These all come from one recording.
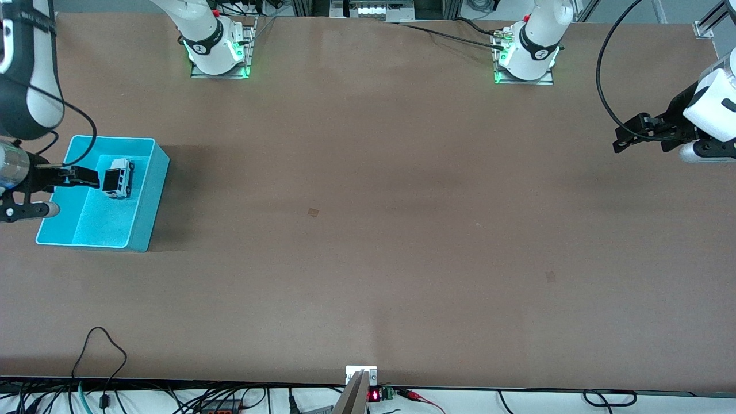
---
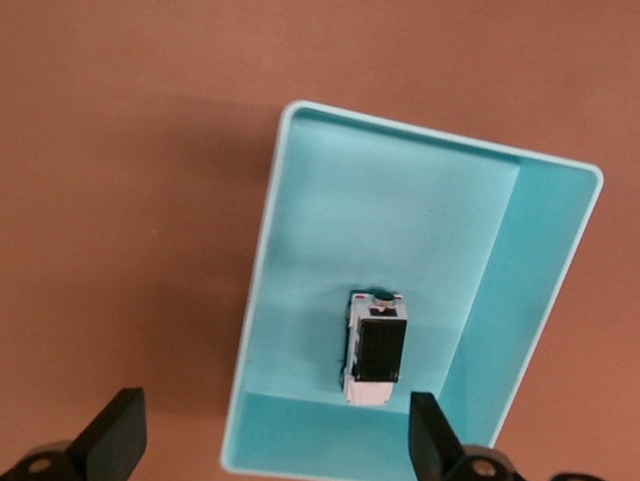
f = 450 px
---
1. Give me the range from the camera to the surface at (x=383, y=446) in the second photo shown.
45.8 centimeters
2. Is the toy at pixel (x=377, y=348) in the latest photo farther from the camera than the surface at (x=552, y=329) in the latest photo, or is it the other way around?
the surface at (x=552, y=329) in the latest photo
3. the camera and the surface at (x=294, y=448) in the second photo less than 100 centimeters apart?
yes
